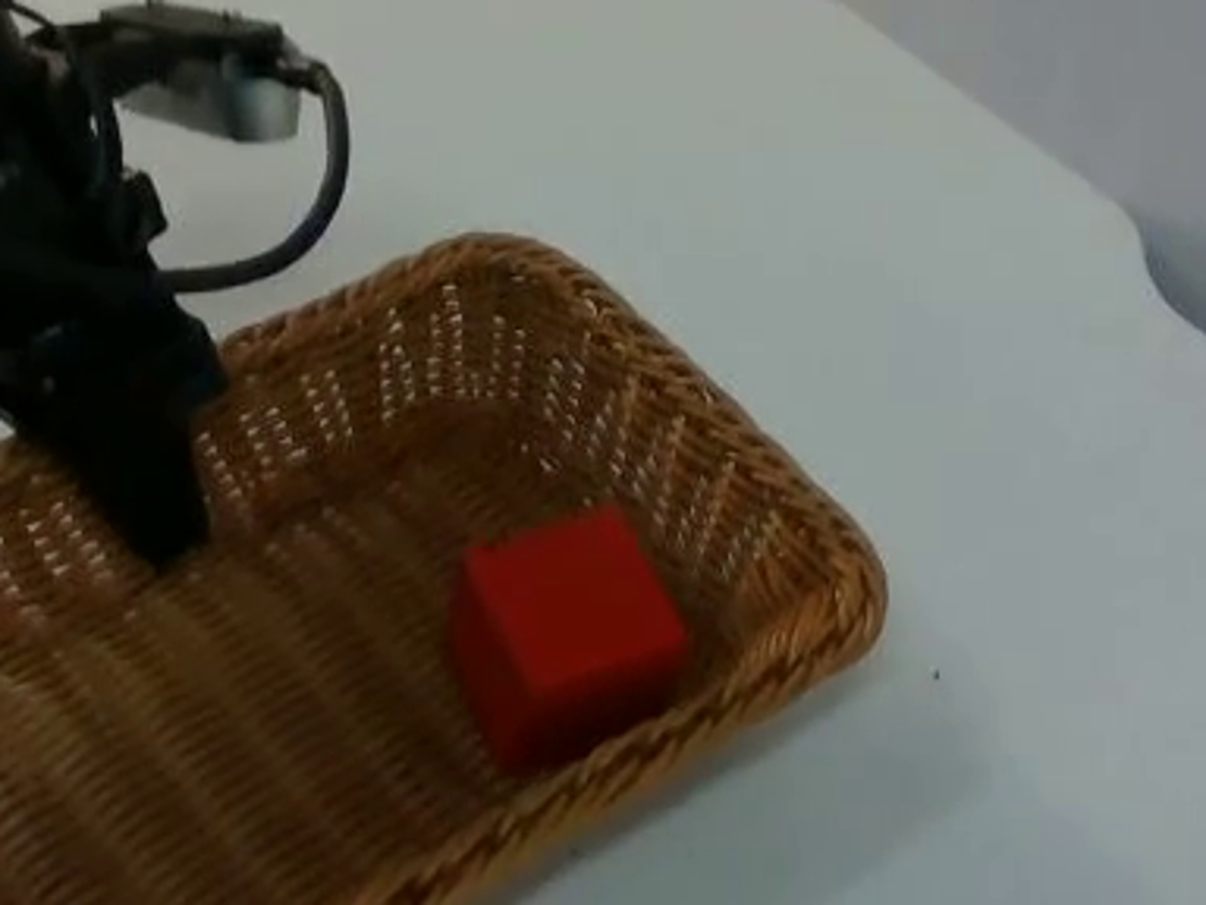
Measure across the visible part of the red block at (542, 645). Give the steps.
Actual size ≈ 6.6 cm
Edge pixels: (459, 677), (667, 599)
Size in the image = √((667 − 459)² + (677 − 599)²) = 222 px
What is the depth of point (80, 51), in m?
0.48
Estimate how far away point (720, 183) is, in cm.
72.1
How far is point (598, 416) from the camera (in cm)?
59.8
